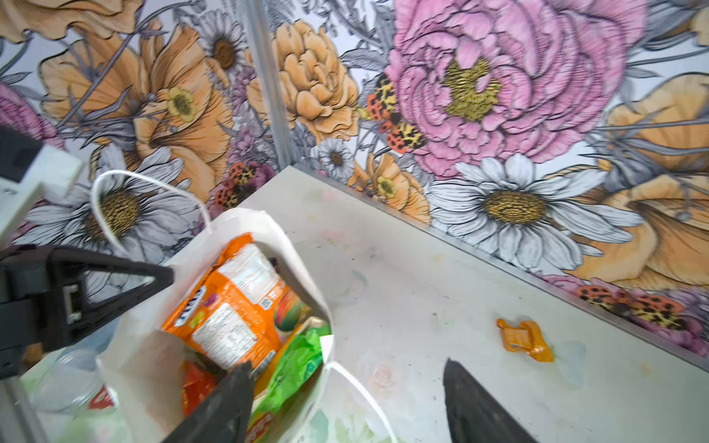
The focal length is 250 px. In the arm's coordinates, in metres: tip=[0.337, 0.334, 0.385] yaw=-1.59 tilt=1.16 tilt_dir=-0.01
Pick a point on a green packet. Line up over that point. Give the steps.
Green packet: pixel (301, 360)
Spot straight below the gripper: (351, 435)
Gap right in the image ~ -0.055 m
Gap up in the image ~ 0.056 m
Image right, in the arm's axes = (cos(yaw), sin(yaw)) = (cos(-1.59), sin(-1.59)) = (-0.019, -1.000)
Image up, in the arm's axes = (-sin(yaw), cos(yaw)) = (1.000, -0.019)
Move = gap right * image right + gap up * image up = -0.055 * (-0.019, -1.000) + 0.056 * (1.000, -0.019) = (0.057, 0.054) m
New position = tip + move = (0.337, 0.334) + (0.057, 0.054) = (0.394, 0.388) m
Length of the move = sqrt(0.057**2 + 0.054**2) = 0.079 m
Lined up already (within 0.02 m)? 0.079 >= 0.02, so no
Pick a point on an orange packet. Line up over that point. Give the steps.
Orange packet: pixel (222, 320)
Spot straight below the gripper: (351, 435)
Gap right in the image ~ -0.148 m
Gap up in the image ~ 0.092 m
Image right, in the arm's axes = (cos(yaw), sin(yaw)) = (cos(-1.59), sin(-1.59)) = (-0.019, -1.000)
Image up, in the arm's axes = (-sin(yaw), cos(yaw)) = (1.000, -0.019)
Move = gap right * image right + gap up * image up = -0.148 * (-0.019, -1.000) + 0.092 * (1.000, -0.019) = (0.095, 0.146) m
New position = tip + move = (0.337, 0.334) + (0.095, 0.146) = (0.432, 0.480) m
Length of the move = sqrt(0.095**2 + 0.146**2) = 0.174 m
Lined up already (within 0.02 m)? 0.174 >= 0.02, so no
